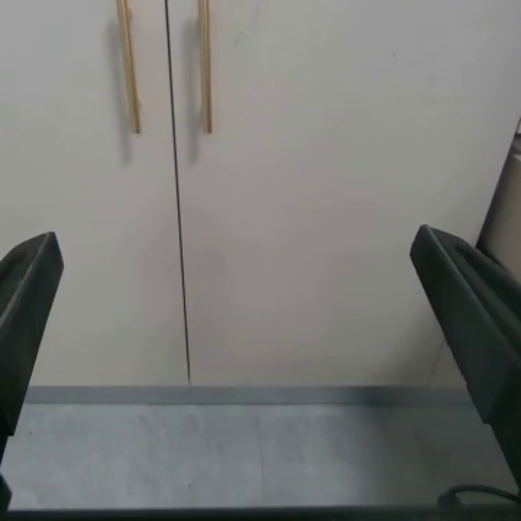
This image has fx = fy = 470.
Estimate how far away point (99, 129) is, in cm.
54.8
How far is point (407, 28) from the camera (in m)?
0.480
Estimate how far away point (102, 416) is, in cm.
87.1
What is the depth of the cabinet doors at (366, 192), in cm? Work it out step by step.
True size ≈ 38.9 cm
Edges: (180, 192), (492, 192)
Size in pixels = 492 - 180 = 312 px
Distance from the camera = focal length × true size / size in pixels = 470 × 38.9 / 312 = 58.6 cm
